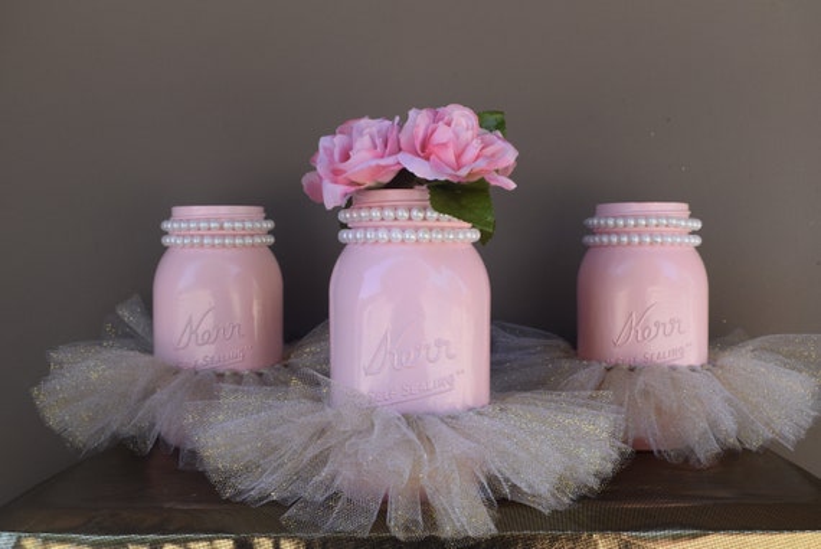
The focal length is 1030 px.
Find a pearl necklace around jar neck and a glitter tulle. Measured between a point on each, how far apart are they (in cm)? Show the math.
Pearl necklace around jar neck: pixel (409, 228), depth ~ 61.7 cm
Glitter tulle: pixel (401, 451), depth ~ 58.3 cm
Gap in the image plane ~ 12.8 cm
Depth gap = 61.7 - 58.3 = 3.4 cm
Distance = sqrt(gap in the image plane**2 + depth gap**2) = sqrt(12.8**2 + 3.4**2) = 13.2 cm
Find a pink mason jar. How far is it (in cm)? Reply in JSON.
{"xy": [411, 306], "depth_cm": 61.4}
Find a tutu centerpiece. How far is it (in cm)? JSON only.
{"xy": [406, 356], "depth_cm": 61.5}
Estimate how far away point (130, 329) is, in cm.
80.8
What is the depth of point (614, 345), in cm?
73.9
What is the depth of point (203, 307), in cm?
72.4
